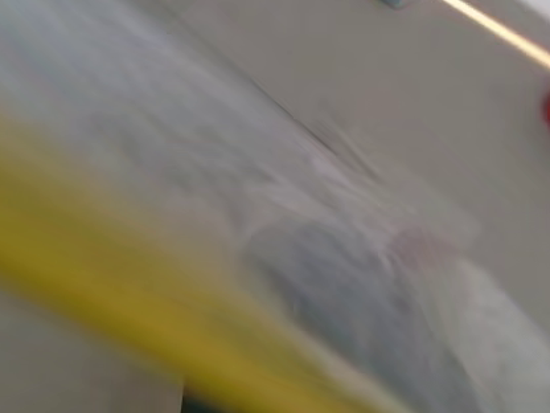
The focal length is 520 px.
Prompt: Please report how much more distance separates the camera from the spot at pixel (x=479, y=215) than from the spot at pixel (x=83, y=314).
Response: That's about 13.0 cm.

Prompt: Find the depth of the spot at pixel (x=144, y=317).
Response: About 10.9 cm from the camera.

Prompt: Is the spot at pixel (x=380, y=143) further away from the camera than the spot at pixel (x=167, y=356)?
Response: yes

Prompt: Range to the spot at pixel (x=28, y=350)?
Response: It's about 10.2 cm away.

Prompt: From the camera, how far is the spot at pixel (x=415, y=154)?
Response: Approximately 25.4 cm.

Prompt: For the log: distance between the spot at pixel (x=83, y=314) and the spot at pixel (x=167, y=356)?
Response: roughly 2.6 cm

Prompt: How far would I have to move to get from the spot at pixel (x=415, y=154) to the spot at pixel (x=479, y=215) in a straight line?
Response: ~4.0 cm

